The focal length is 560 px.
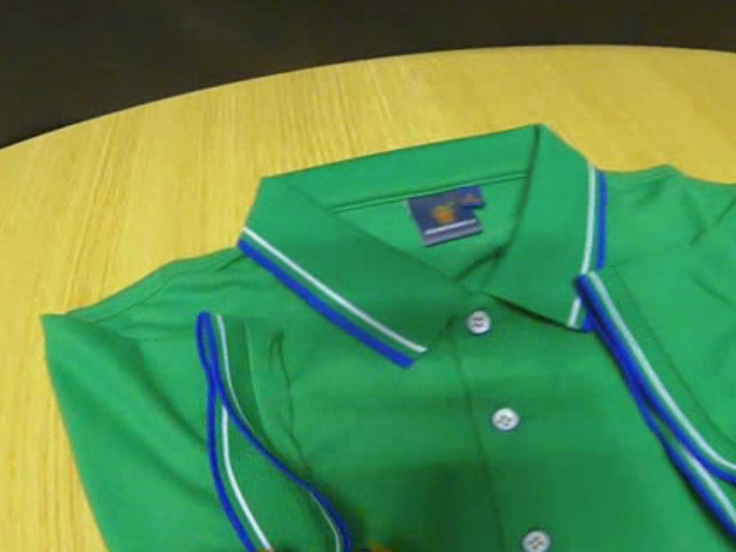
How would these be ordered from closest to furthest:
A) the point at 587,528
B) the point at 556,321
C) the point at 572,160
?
1. the point at 587,528
2. the point at 556,321
3. the point at 572,160

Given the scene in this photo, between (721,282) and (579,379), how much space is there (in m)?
0.090

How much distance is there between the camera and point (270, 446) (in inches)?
6.80

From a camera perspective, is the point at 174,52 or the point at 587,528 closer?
the point at 587,528

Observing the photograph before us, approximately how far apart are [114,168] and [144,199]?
43mm

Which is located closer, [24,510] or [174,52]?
[24,510]

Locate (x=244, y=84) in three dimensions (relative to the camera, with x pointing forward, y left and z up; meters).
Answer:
(0.318, 0.074, 0.137)

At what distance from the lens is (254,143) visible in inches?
11.20

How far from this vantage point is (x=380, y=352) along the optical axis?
193mm

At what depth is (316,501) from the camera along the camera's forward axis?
6.25 inches

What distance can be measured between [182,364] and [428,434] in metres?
0.098

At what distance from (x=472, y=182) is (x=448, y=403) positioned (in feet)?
0.384

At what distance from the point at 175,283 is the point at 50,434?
9.0cm

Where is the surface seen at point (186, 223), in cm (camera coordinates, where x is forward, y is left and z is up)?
(25.2, 8.6, 3.0)

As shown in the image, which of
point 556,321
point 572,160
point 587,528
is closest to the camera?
point 587,528

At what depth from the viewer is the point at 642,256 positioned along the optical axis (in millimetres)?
211

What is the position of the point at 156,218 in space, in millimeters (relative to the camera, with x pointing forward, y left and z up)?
(256, 103, 34)

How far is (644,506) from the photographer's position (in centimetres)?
14.5

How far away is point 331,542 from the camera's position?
0.149m

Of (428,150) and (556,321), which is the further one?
(428,150)

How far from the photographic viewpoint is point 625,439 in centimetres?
16.1

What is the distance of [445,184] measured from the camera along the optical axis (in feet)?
0.793

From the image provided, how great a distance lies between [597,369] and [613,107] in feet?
0.641
